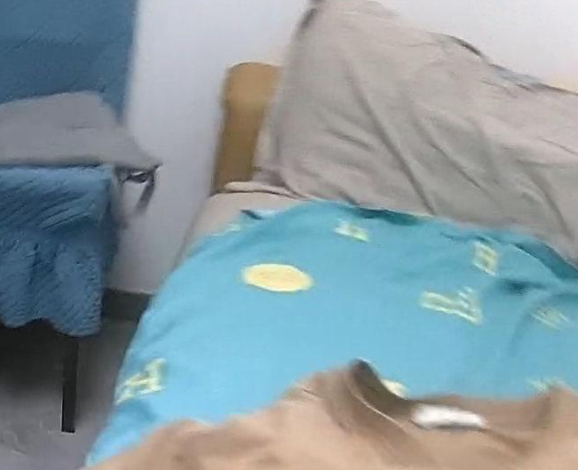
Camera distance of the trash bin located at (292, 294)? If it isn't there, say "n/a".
n/a
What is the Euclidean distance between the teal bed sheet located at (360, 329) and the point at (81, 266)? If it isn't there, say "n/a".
Somewhere around 18.3 inches.
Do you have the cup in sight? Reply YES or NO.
NO
